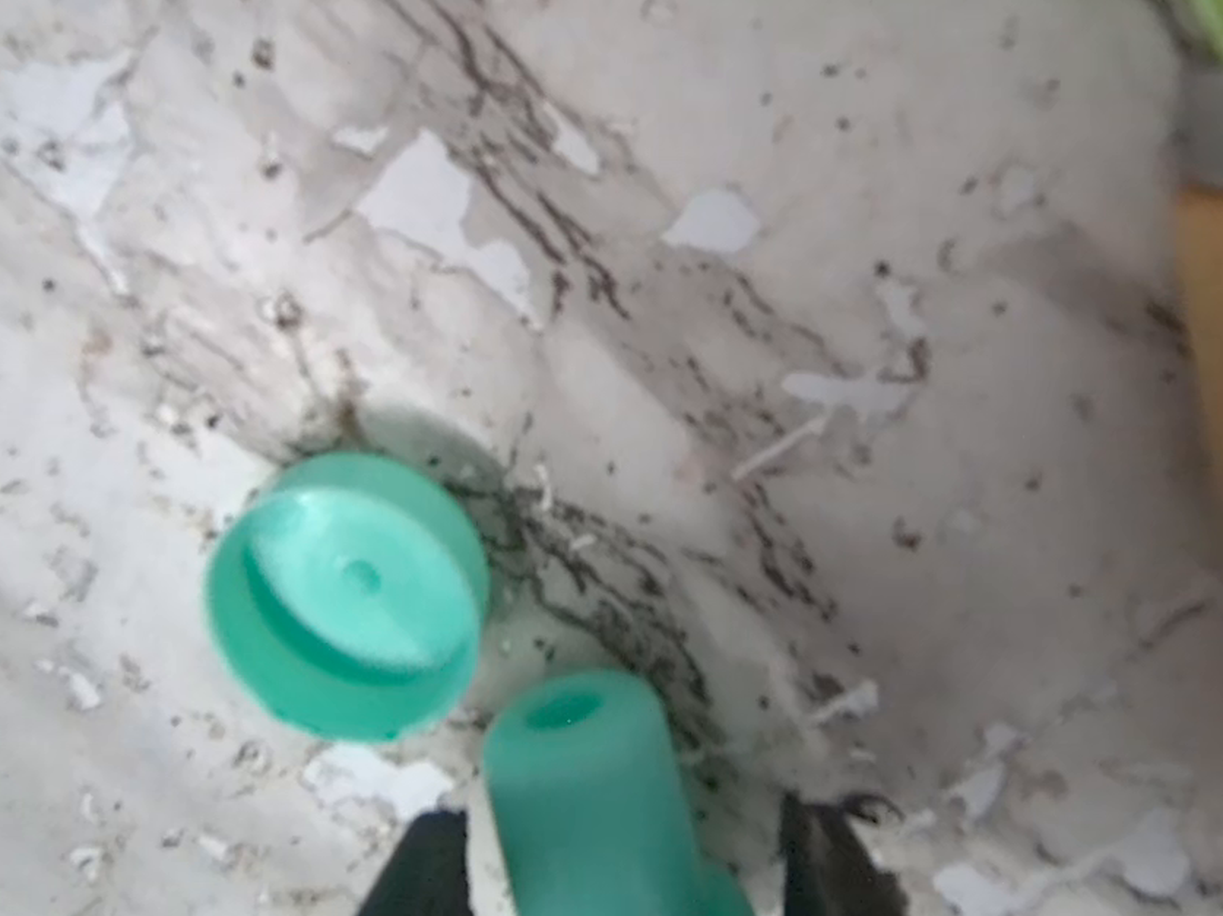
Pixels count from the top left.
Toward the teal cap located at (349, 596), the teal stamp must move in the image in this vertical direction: up.
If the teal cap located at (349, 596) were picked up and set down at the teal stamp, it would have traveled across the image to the right.
